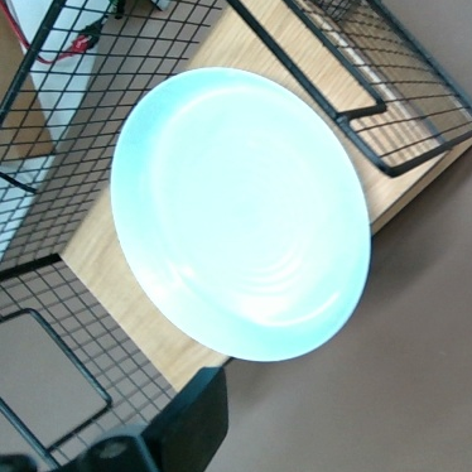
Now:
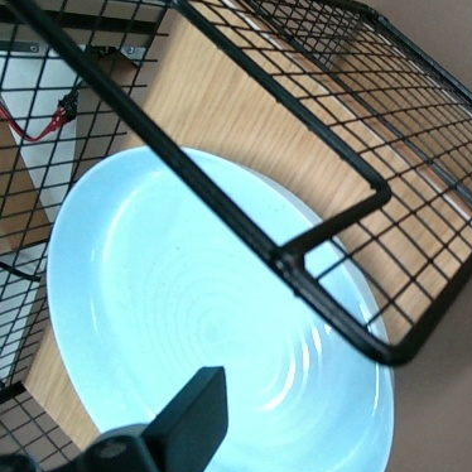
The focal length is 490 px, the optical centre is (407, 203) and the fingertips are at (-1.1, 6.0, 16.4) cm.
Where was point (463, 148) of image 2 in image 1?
[430, 98]
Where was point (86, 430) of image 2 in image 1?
[114, 293]
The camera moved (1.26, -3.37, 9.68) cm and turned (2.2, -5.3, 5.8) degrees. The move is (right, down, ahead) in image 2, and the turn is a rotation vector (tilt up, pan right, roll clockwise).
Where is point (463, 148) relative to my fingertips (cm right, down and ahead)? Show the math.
Same point in image 1: (430, 98)
Lens distortion: small
Corrected for the turn = (430, 98) rotated by (-2.2, 5.3, -5.8) degrees = (466, 113)
Parallax in y = 113 − 148 = -35 px
Pixels from centre = 113 − 203 = -90 px
Depth = (focal length × move down − pixels from centre × move ahead) / parallax = (490 × (-3.37) − (-90) × 9.68) / (-35) = (-1651.3 − (-871.2)) / (-35) = -780.1 / (-35) = 22.3 cm
Right of the camera = (x − centre x) × depth / focal length = (463 − 407) × 22.3 / 490 = 2.5 cm
Down from the camera = (y − centre y) × depth / focal length = (148 − 203) × 22.3 / 490 = -2.5 cm
Offset = (right, down, depth) − fingertips = (2.5, -2.5, 22.3) − (-1.1, 6.0, 16.4) = (3.6, -8.5, 5.9) cm
Between the fingers? no
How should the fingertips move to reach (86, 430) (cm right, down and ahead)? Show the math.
Same point in image 1: (114, 293)
Lens distortion: small
Corrected for the turn = (114, 293) rotated by (-2.2, 5.3, -5.8) degrees = (181, 334)
Parallax in y = 334 − 430 = -96 px
Pixels from centre = 334 − 203 = 131 px
Depth = (focal length × move down − pixels from centre × move ahead) / parallax = (490 × (-3.37) − 131 × 9.68) / (-96) = (-1651.3 − 1268.08) / (-96) = -2919.38 / (-96) = 30.4 cm
Right of the camera ≈ -20.2 cm
Down from the camera ≈ 14.3 cm
Offset = (right, down, depth) − fingertips = (-20.2, 14.3, 30.4) − (-1.1, 6.0, 16.4) = (-19.1, 8.3, 14.0) cm
Between the fingers? no
